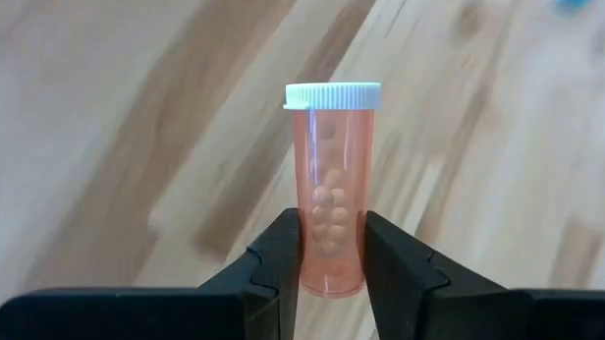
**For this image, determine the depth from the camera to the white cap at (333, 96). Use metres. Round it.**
0.08 metres

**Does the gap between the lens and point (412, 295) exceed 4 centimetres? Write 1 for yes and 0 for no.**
1

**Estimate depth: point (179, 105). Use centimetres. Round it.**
17 centimetres

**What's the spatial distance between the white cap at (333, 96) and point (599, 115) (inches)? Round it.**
10 inches

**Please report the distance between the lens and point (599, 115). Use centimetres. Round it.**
23 centimetres

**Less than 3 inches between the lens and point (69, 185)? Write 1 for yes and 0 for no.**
0

